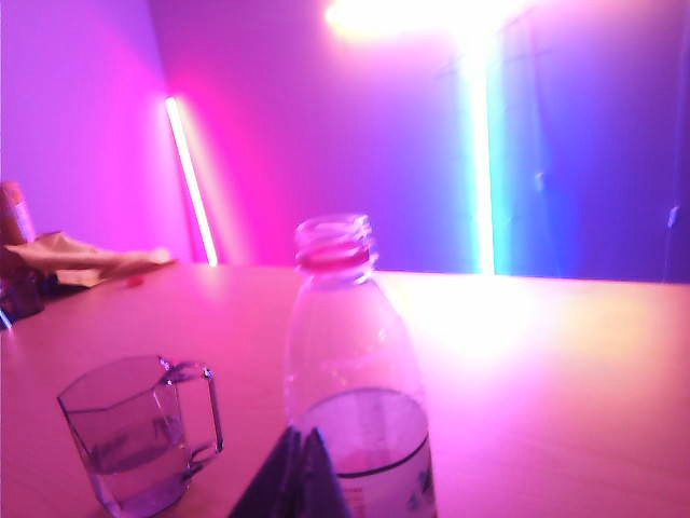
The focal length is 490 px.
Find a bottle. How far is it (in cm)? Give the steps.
Pixel: (353, 385)
Edge pixels: (286, 375), (415, 363)
Size in pixels = sqrt((415 - 286)^2 + (375 - 363)^2) = 130 px
Real size: about 5.8 cm
Depth = focal length * real size / size in pixels = 490 * 5.8 / 130 = 21.9 cm
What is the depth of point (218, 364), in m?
0.61
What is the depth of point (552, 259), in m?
1.86
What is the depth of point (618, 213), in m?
1.70
